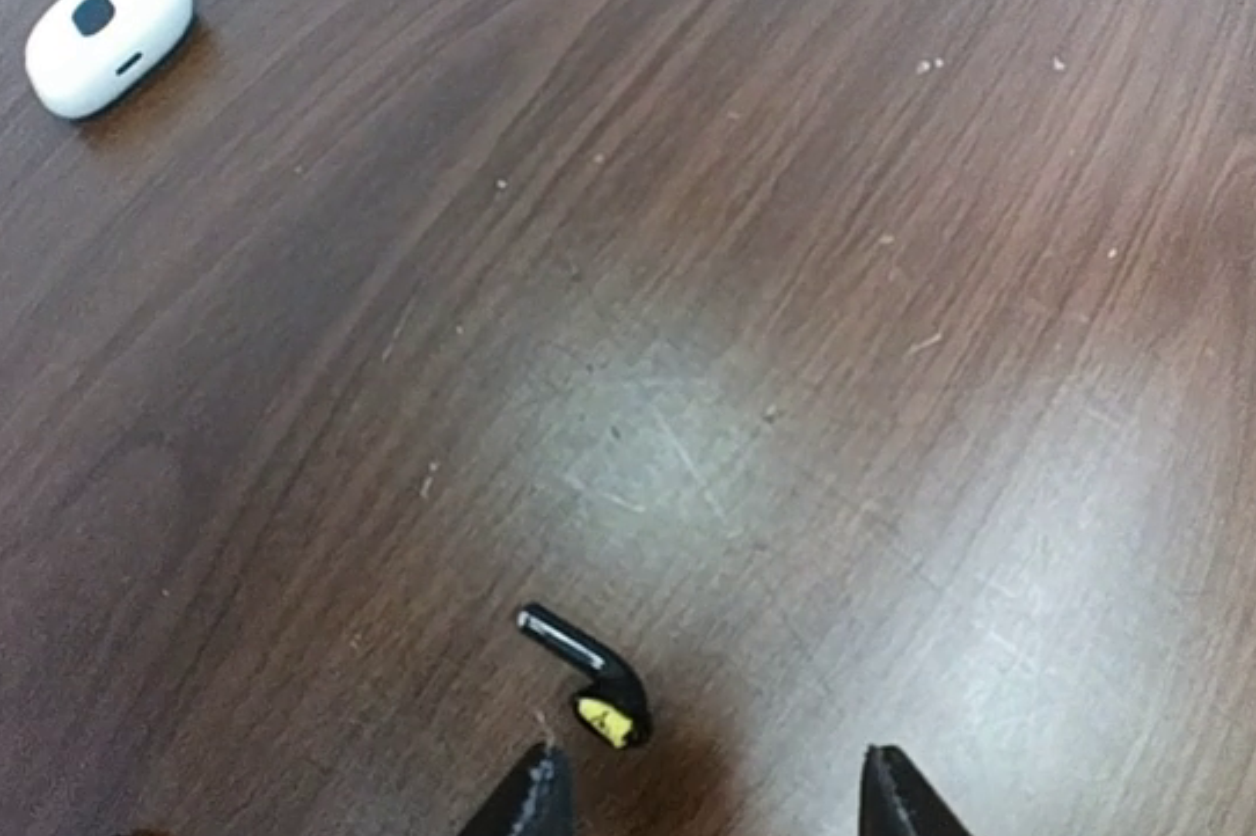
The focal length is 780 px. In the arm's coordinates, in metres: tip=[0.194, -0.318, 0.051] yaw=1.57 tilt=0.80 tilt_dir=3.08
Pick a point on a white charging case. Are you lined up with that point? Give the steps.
White charging case: at (128, 10)
Going straight down, the gripper lands at: (702, 751)
Gap right in the image ≈ -0.160 m
Gap up in the image ≈ 0.165 m
Image right, in the arm's axes = (cos(yaw), sin(yaw)) = (cos(1.57), sin(1.57)) = (0.001, 1.000)
Image up, in the arm's axes = (-sin(yaw), cos(yaw)) = (-1.000, 0.001)
Move = gap right × image right + gap up × image up = -0.160 × (0.001, 1.000) + 0.165 × (-1.000, 0.001) = (-0.165, -0.160) m
New position = tip + move = (0.194, -0.318) + (-0.165, -0.160) = (0.029, -0.478) m
Distance to move = √((-0.165)² + (-0.160)²) = 0.230 m
Lined up (within 0.02 m)? 0.230 ≥ 0.02, so no
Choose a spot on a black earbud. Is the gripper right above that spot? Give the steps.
Black earbud: at (608, 705)
Going straight down, the gripper lands at: (702, 751)
Gap right in the image ≈ -0.017 m
Gap up in the image ≈ 0.009 m
Image right, in the arm's axes = (cos(yaw), sin(yaw)) = (cos(1.57), sin(1.57)) = (0.001, 1.000)
Image up, in the arm's axes = (-sin(yaw), cos(yaw)) = (-1.000, 0.001)
Move = gap right × image right + gap up × image up = -0.017 × (0.001, 1.000) + 0.009 × (-1.000, 0.001) = (-0.009, -0.017) m
New position = tip + move = (0.194, -0.318) + (-0.009, -0.017) = (0.185, -0.335) m
Distance to move = √((-0.009)² + (-0.017)²) = 0.019 m
Lined up (within 0.02 m)? 0.019 < 0.02, so yes
